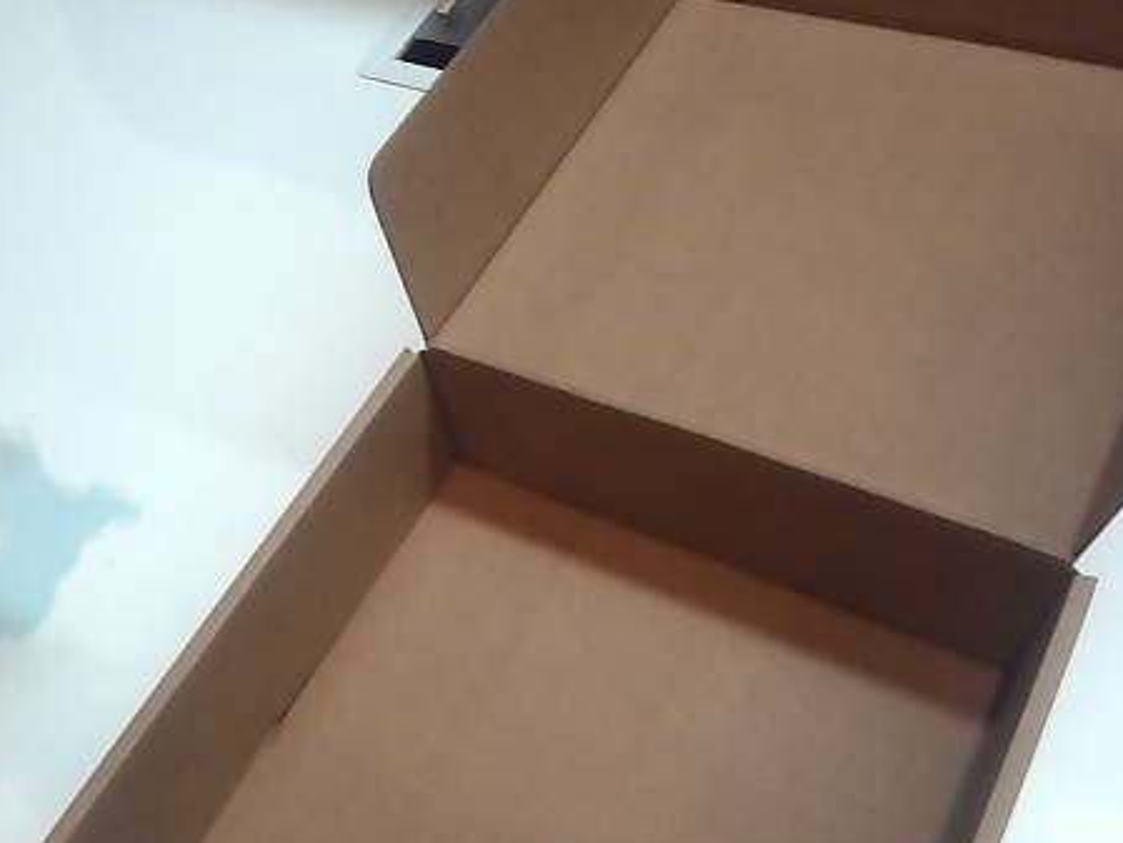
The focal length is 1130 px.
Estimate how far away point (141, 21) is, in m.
0.587
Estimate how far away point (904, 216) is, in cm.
34.5
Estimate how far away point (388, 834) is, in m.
0.339
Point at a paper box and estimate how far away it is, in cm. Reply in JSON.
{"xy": [664, 614], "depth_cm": 35.8}
